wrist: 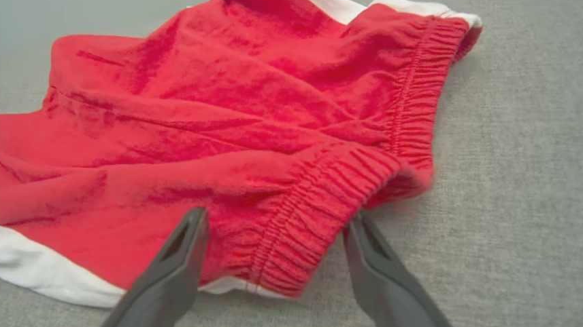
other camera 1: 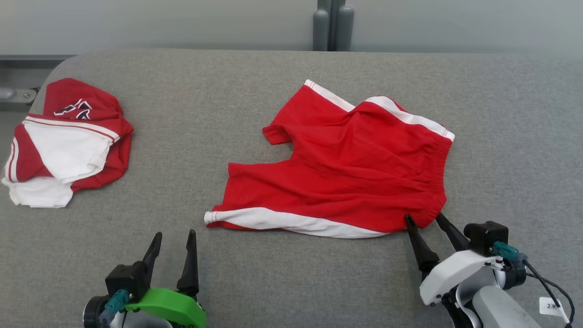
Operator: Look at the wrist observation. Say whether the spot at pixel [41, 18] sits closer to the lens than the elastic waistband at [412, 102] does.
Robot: no
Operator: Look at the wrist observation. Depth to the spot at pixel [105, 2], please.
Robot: 29.0in
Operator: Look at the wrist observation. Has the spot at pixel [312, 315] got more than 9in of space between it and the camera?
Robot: no
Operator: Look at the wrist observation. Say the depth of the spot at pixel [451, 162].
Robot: 6.0in
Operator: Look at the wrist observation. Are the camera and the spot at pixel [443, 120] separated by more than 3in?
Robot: yes
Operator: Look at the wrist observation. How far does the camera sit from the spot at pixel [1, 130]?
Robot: 8.2in
